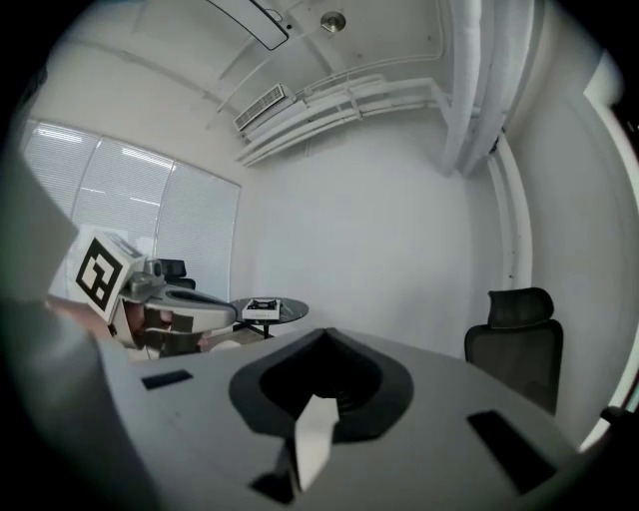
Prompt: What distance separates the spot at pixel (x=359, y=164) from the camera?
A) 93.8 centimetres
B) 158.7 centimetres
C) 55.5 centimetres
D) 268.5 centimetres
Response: B)

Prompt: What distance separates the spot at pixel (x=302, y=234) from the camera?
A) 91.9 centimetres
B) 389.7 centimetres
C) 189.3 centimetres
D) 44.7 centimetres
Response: C)

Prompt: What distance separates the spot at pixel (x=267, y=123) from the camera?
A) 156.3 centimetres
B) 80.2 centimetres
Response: A)

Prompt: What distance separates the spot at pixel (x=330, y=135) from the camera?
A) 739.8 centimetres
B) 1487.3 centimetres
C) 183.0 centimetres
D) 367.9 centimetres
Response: C)

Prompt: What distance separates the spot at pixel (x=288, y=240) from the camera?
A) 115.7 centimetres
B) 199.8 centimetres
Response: B)

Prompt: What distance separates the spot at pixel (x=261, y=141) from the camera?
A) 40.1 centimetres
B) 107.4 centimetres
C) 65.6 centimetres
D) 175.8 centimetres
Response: D)

